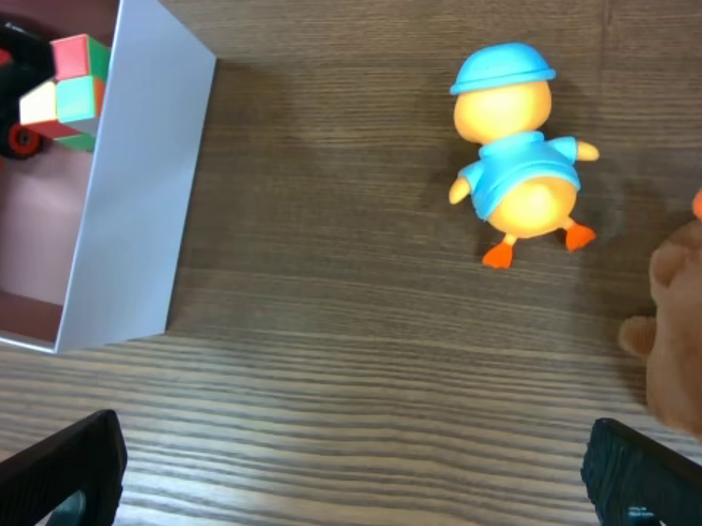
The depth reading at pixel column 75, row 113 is 281 millimeters.
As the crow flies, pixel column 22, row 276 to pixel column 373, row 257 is 257 millimeters.
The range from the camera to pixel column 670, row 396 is 218 millimeters.
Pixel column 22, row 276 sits 346 millimeters from the camera.
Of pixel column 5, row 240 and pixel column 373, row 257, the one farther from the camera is pixel column 5, row 240.
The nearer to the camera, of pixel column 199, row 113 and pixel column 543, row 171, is pixel column 543, row 171.
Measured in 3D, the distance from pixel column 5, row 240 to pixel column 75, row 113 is 134 millimeters.
